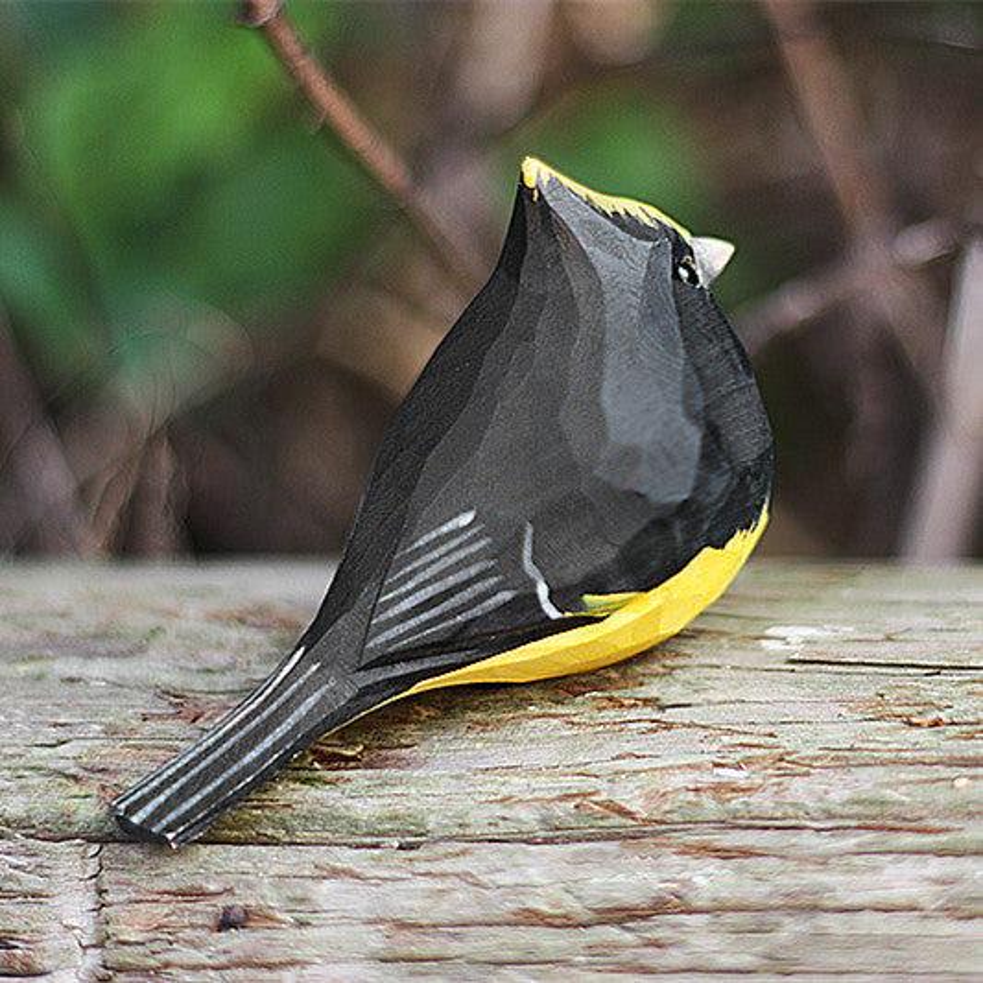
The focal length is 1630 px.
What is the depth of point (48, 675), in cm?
22.8
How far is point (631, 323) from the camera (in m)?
0.203
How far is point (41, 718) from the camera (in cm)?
21.4
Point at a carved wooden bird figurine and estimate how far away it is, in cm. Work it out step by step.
Pixel: (521, 497)
Edges: (172, 845), (731, 248)
Size in pixels = sqrt((731 - 172)^2 + (845 - 248)^2) = 818 px
Real size: about 10.0 cm
Distance from the camera = focal length * real size / size in pixels = 1630 * 10.0 / 818 = 19.9 cm
